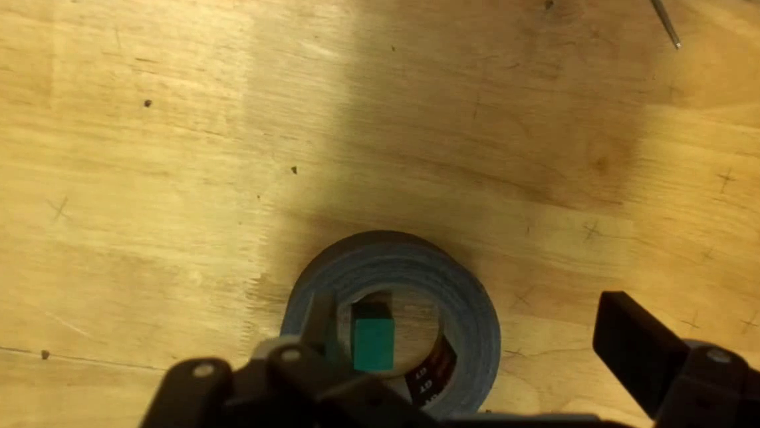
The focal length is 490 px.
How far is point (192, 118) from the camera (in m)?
0.29
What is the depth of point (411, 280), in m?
0.27
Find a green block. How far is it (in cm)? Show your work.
Pixel: (371, 328)
Edges: (352, 344), (393, 344)
Size in the image = 393 - 352 = 41 px
True size ~ 2.5 cm
Distance from the camera = focal length * true size / size in the image = 490 * 2.5 / 41 = 29.9 cm
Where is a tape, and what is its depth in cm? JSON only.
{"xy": [374, 261], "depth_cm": 26.3}
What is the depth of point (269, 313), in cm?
31.8
